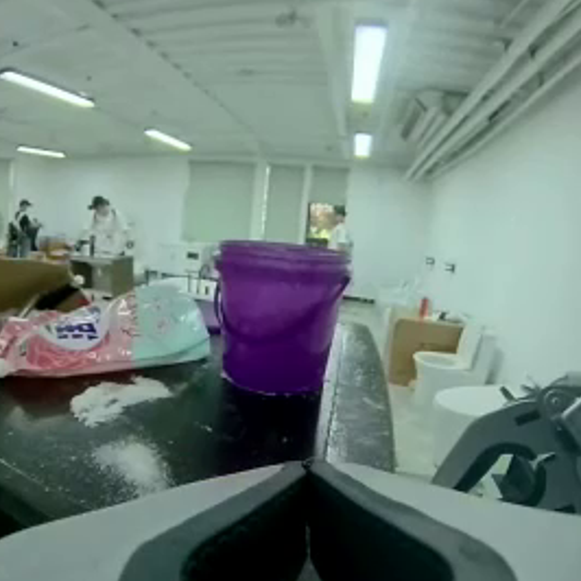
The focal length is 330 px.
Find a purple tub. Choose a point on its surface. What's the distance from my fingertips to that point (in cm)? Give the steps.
Where the fingertips would meet: at (316, 452), depth ≈ 11.0 cm
Purple tub: at (280, 315), depth ≈ 34.5 cm
Ahead = object depth - fingertip depth = 34.5 - 11.0 = 23.5 cm
Right of the fingertips ≈ -2.1 cm
Down from the fingertips ≈ -3.7 cm
Distance = √(ahead² + right² + down²) = √(23.5² + (-2.1)² + (-3.7)²) = 23.9 cm
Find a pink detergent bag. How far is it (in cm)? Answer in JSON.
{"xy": [90, 335], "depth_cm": 35.1}
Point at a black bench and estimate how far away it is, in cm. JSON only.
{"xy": [22, 453], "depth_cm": 20.4}
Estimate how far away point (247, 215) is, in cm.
489.3
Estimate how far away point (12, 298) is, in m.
0.823
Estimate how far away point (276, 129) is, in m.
4.538
